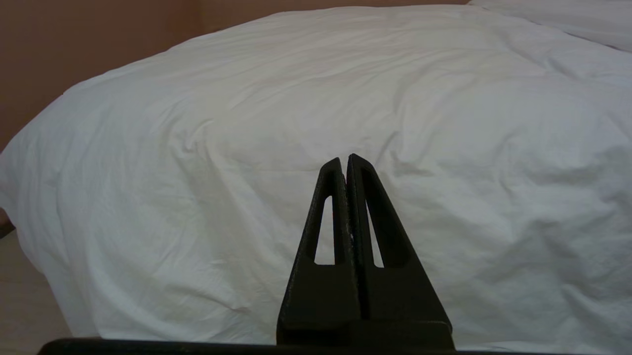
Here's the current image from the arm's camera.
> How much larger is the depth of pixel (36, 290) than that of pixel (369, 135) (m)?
0.502 m
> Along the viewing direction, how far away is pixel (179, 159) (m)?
0.492 m
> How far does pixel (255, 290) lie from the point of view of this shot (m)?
0.470 m
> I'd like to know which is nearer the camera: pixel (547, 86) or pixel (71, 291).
pixel (547, 86)
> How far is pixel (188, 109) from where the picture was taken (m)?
0.525 m
